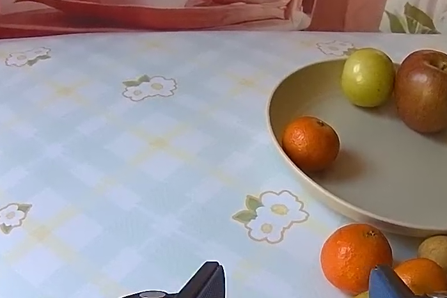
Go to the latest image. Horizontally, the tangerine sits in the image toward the right.
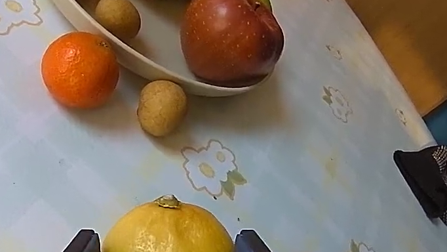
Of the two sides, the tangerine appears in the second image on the left.
